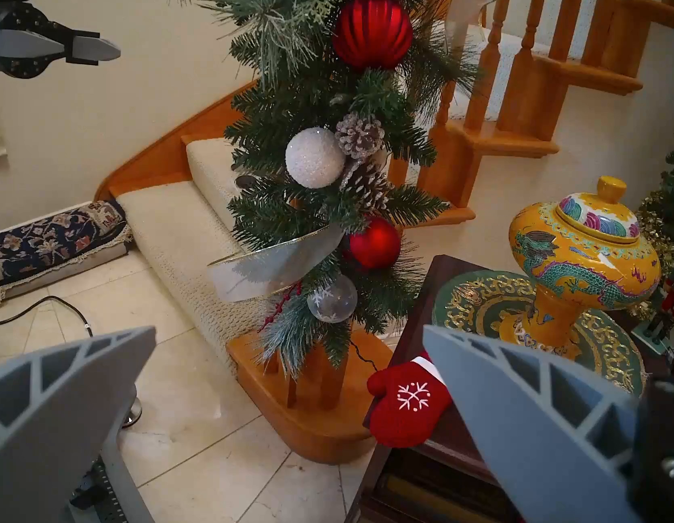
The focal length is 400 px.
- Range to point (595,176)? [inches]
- Point (595,176) sits about 39.0 inches away.
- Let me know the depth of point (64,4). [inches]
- The camera is 44.6 inches from point (64,4).
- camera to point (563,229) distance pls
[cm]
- About 36.5 centimetres from the camera.
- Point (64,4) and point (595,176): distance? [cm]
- Roughly 180.0 centimetres in a straight line.
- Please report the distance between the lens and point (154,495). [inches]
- 34.4 inches.
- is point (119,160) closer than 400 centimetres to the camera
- yes
